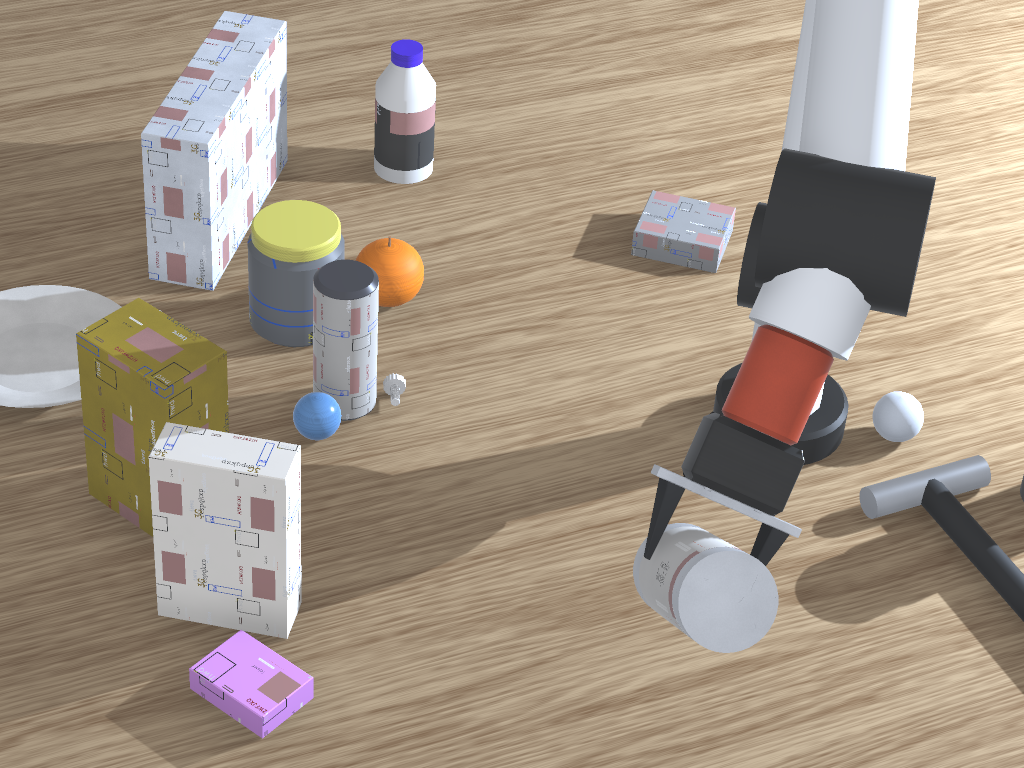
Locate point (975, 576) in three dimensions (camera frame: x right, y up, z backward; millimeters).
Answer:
(367, -152, -1786)

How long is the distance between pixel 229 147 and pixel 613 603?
55.9cm

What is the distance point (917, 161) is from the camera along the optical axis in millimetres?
2257

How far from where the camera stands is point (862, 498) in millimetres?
1835

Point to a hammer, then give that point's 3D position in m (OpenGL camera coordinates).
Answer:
(952, 517), at (0.352, -0.107, -1.805)

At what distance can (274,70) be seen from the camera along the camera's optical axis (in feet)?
6.851

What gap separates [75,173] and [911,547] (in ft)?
2.890

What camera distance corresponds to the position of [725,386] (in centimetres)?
190.1

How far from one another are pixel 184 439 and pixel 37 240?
52.2 centimetres

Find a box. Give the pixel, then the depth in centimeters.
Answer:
(215, 150), 195.0 centimeters

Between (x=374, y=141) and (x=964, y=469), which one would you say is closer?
(x=964, y=469)

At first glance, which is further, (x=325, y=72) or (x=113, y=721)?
(x=325, y=72)

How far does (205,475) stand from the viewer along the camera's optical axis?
160.3 centimetres

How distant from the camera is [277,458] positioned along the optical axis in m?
1.608

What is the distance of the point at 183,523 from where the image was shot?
1636 mm

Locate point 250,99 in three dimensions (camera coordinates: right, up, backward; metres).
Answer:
(-0.235, 0.256, -2.028)

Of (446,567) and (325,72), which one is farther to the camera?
(325,72)

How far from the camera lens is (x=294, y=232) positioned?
1.918m

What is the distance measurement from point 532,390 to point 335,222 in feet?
0.728
